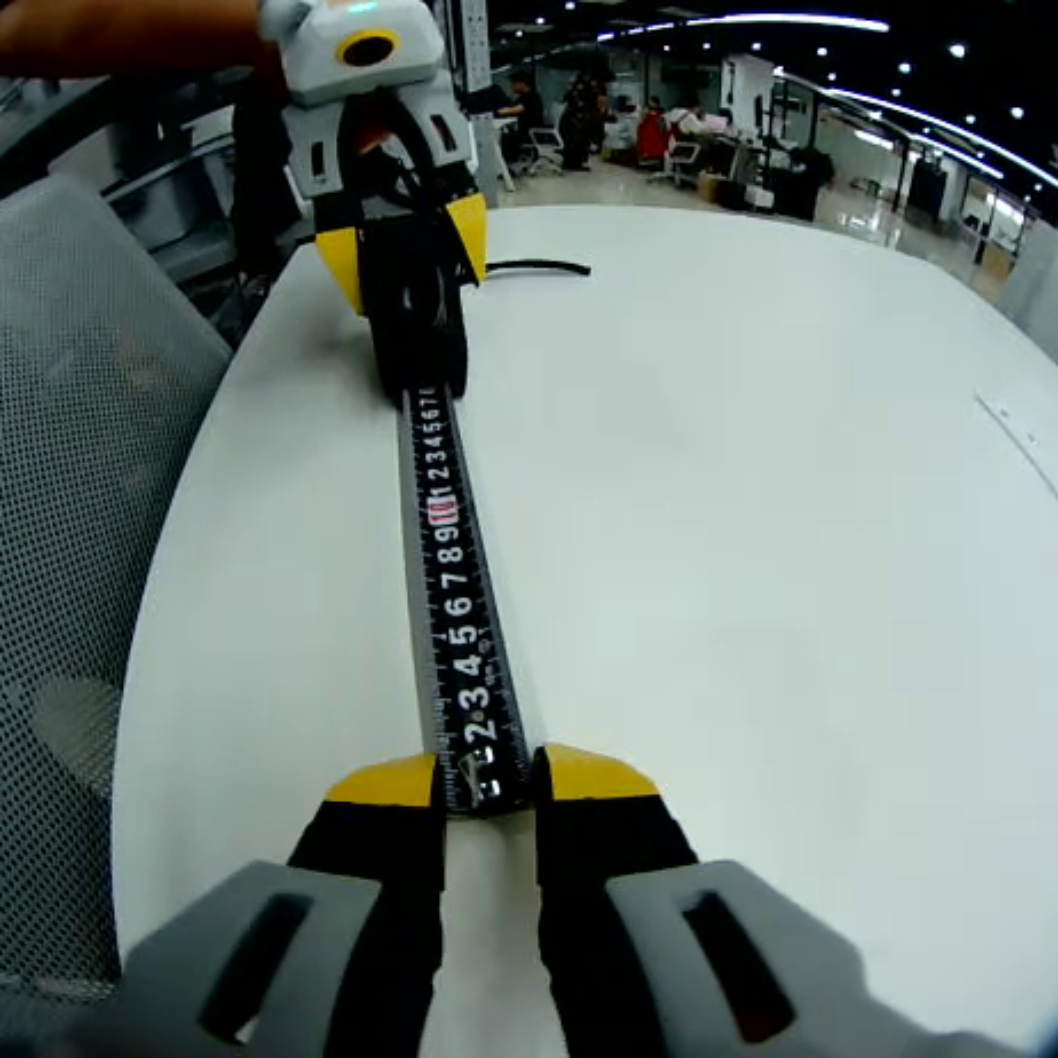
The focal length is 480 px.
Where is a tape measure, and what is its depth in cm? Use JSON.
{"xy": [466, 674], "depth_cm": 13.1}
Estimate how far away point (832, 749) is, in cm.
11.5
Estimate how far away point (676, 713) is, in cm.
13.1
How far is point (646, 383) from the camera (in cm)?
23.9
